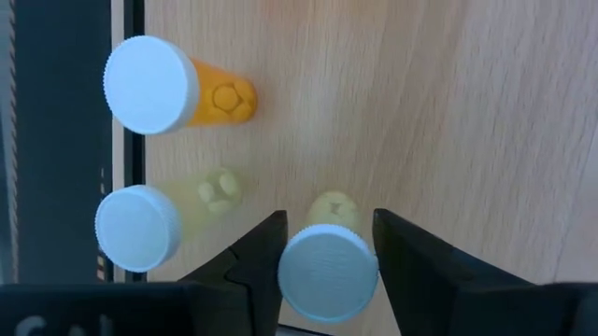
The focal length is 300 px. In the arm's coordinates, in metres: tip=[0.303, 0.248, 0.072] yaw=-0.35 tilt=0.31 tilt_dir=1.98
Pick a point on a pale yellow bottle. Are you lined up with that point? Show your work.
Pale yellow bottle: pixel (329, 266)
Spot straight below the gripper: (330, 223)
Offset right in the image ≈ 0.004 m
Offset up in the image ≈ -0.001 m
Image right, in the arm's axes = (cos(yaw), sin(yaw)) = (cos(-0.35), sin(-0.35)) = (0.939, -0.343)
Image up, in the arm's axes = (-sin(yaw), cos(yaw)) = (0.343, 0.939)
Move = offset right · image right + offset up · image up = 0.004 · (0.939, -0.343) + (-0.001) · (0.343, 0.939) = (0.003, -0.002) m
Goal = tip + move = (0.303, 0.248) + (0.003, -0.002) = (0.306, 0.246) m
Length of the move = √(0.003² + (-0.002)²) = 0.004 m
Lined up (within 0.02 m)? 0.004 < 0.02, so yes
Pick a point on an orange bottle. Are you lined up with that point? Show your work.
Orange bottle: pixel (153, 86)
Spot straight below the gripper: (330, 223)
Offset right in the image ≈ -0.041 m
Offset up in the image ≈ 0.045 m
Image right, in the arm's axes = (cos(yaw), sin(yaw)) = (cos(-0.35), sin(-0.35)) = (0.939, -0.343)
Image up, in the arm's axes = (-sin(yaw), cos(yaw)) = (0.343, 0.939)
Move = offset right · image right + offset up · image up = -0.041 · (0.939, -0.343) + 0.045 · (0.343, 0.939) = (-0.023, 0.056) m
Goal = tip + move = (0.303, 0.248) + (-0.023, 0.056) = (0.280, 0.304) m
Length of the move = √((-0.023)² + 0.056²) = 0.061 m
Lined up (within 0.02 m)? 0.061 ≥ 0.02, so no
